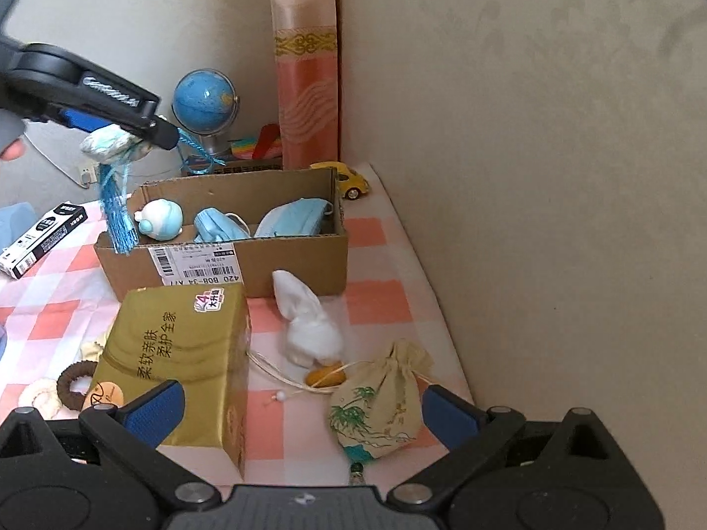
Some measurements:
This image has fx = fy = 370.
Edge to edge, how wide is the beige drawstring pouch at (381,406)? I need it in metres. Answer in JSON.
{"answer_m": 0.06}

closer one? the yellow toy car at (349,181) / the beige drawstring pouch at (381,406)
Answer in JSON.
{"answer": "beige drawstring pouch"}

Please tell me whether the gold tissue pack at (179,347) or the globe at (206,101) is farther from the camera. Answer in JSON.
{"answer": "globe"}

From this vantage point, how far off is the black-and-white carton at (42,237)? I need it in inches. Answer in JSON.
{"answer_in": 17}

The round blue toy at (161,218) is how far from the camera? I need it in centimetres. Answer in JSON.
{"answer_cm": 37}

